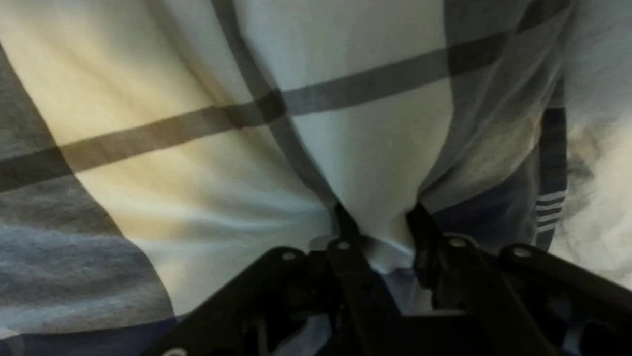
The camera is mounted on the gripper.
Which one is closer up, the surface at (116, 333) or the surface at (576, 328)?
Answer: The surface at (576, 328).
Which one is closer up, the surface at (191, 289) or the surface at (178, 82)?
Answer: The surface at (178, 82).
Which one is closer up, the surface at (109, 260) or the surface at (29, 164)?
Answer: The surface at (29, 164).
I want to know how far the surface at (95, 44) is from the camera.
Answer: Roughly 12.2 centimetres.
